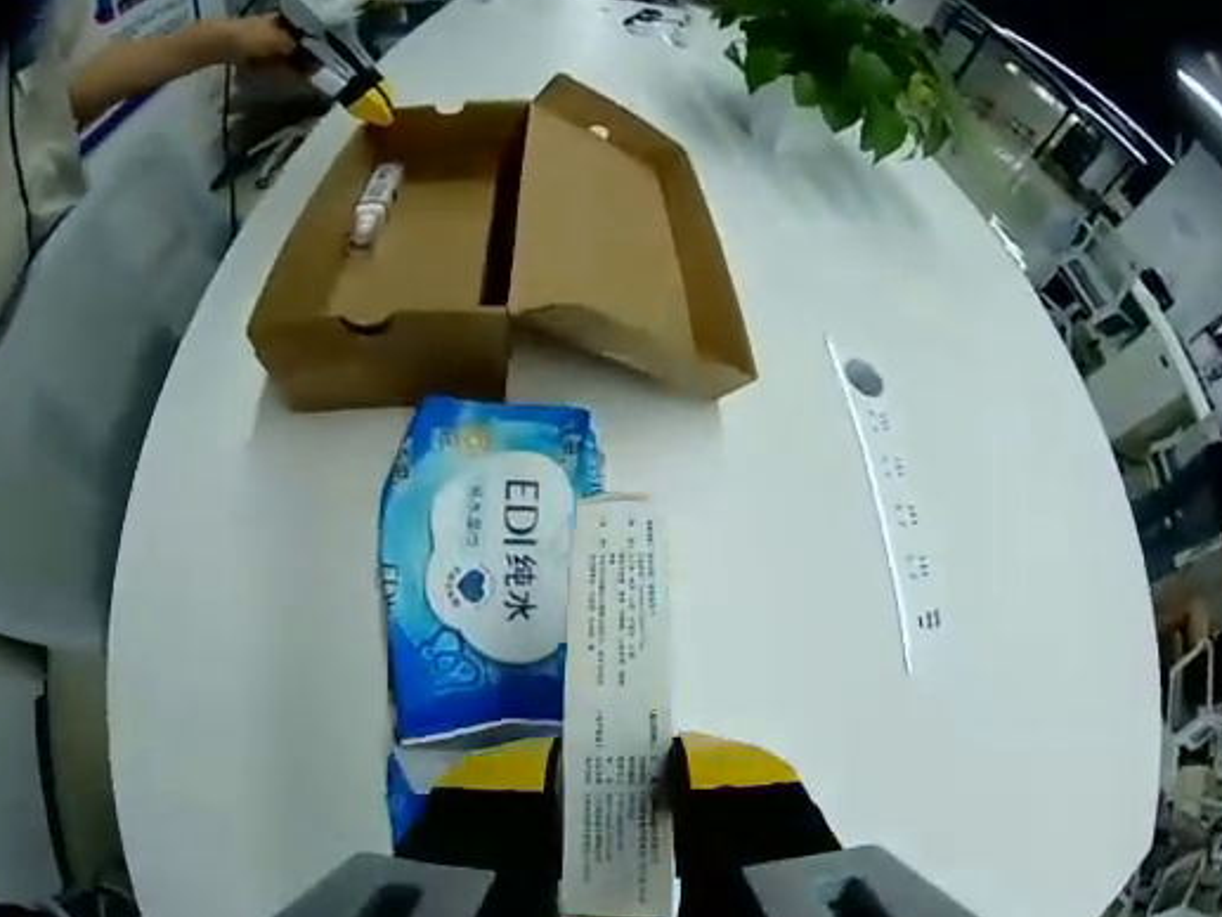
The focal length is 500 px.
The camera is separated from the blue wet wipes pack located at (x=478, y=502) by 250 millimetres.
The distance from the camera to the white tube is 326 millimetres.
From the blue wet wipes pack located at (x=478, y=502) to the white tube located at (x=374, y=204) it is 304 millimetres.
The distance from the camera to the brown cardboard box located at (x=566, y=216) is 289 millimetres.
